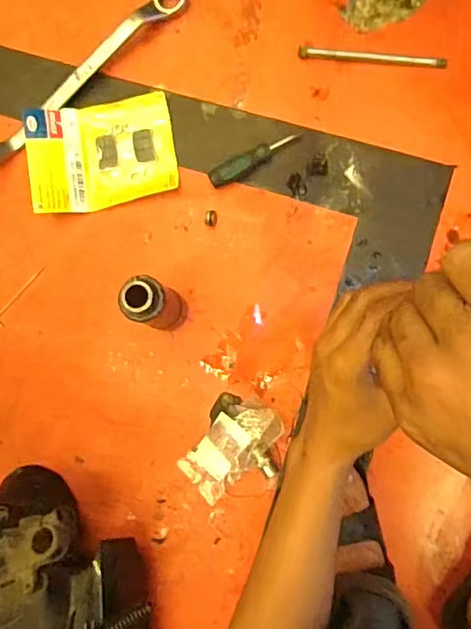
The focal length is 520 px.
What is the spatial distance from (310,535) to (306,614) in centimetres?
5.4

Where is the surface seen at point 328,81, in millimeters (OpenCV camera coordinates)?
(129, -323, 697)

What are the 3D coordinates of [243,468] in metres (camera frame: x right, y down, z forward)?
(0.010, 0.192, 0.652)

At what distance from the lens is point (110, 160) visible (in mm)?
709

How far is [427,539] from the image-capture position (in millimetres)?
649

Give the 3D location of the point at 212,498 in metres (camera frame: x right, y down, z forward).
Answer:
(-0.029, 0.231, 0.660)

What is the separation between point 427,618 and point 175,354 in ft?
1.459

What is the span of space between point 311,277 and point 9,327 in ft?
1.362

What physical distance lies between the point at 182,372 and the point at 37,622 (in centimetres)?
30.7

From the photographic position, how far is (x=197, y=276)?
69.3cm

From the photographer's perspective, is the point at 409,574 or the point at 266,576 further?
the point at 409,574

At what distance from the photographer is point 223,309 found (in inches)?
26.93

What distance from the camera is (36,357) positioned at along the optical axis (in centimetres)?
71.0

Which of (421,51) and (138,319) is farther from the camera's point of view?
(421,51)

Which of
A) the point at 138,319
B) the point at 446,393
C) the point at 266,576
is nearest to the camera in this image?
the point at 446,393

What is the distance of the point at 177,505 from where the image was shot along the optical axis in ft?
2.189

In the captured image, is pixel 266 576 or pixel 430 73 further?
pixel 430 73

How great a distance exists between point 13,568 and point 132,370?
0.253 metres

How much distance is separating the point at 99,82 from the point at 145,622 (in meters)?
0.712

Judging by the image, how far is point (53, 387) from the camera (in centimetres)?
70.4

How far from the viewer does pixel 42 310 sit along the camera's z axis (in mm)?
715

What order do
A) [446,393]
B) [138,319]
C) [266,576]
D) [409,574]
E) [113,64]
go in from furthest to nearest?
[113,64] → [409,574] → [138,319] → [266,576] → [446,393]

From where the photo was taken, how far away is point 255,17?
0.715m
